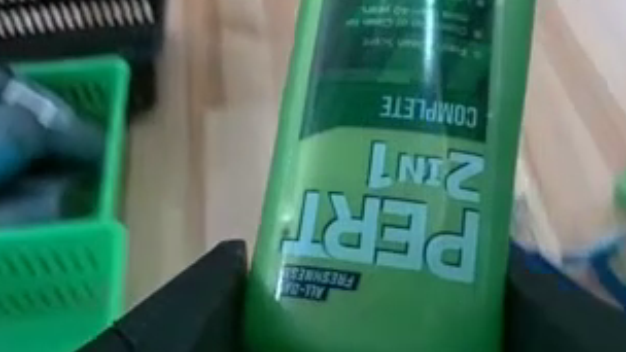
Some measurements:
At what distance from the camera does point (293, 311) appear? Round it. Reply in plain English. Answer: About 4 inches.
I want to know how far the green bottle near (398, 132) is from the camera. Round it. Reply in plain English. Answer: About 4 inches from the camera.
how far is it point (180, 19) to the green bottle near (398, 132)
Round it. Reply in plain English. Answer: I get 16 inches.
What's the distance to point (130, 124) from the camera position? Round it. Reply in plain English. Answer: Its depth is about 16 inches.
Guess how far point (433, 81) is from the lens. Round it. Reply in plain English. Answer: Close to 4 inches.
